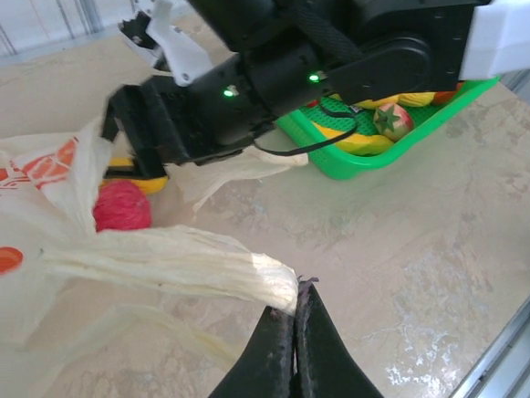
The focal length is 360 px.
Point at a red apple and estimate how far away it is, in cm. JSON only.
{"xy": [394, 123], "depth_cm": 52.1}
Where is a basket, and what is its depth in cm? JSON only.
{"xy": [341, 165], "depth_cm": 45.4}
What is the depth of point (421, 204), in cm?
51.8
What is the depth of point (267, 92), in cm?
23.7
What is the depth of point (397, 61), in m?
0.189
